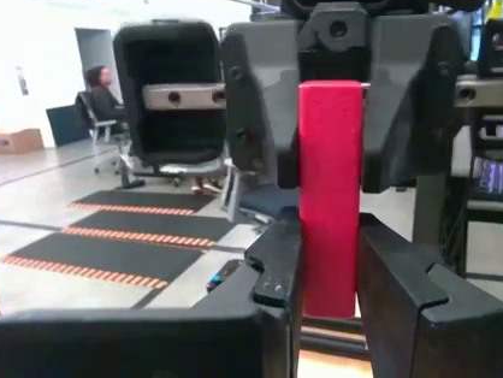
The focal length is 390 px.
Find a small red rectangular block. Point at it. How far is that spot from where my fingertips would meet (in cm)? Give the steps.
Where the fingertips would meet: at (332, 233), depth: about 11.0 cm
Small red rectangular block: at (330, 96), depth: about 9.0 cm
Ahead = object depth - fingertip depth = 9.0 - 11.0 = -2.0 cm
Right of the fingertips: about -0.2 cm
Down from the fingertips: about -3.5 cm
Total distance = sqrt(ahead^2 + right^2 + down^2) = sqrt((-2.0)^2 + (-0.2)^2 + (-3.5)^2) = 4.0 cm
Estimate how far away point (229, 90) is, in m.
0.15
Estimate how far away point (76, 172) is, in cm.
499.7
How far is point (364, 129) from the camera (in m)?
0.10
